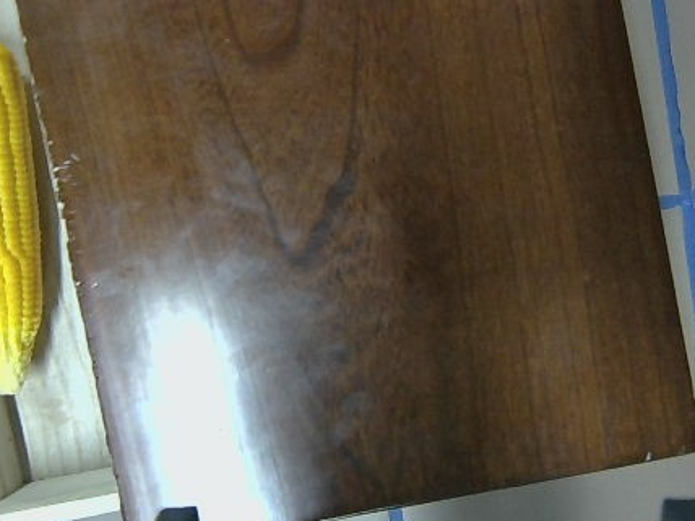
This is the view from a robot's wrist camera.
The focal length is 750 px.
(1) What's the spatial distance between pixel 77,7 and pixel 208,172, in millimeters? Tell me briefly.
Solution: In the real scene, pixel 77,7 and pixel 208,172 are separated by 92 millimetres, point to point.
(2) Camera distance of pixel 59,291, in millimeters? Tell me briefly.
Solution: The estimated depth of pixel 59,291 from the camera is 428 millimetres.
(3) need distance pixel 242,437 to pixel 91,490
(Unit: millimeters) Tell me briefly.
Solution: Going straight from pixel 242,437 to pixel 91,490 covers 120 millimetres.
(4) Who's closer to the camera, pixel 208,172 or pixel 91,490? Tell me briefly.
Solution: Of pixel 208,172 and pixel 91,490, nearest the camera position is pixel 208,172.
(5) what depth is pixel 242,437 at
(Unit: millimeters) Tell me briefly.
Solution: Relative to the camera, pixel 242,437 sits at a depth of 336 millimetres.
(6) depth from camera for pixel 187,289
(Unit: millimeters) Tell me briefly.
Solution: Measured from the camera, pixel 187,289 is 334 millimetres away.
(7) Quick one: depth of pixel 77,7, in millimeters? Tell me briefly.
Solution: The range from the camera to pixel 77,7 is 330 millimetres.
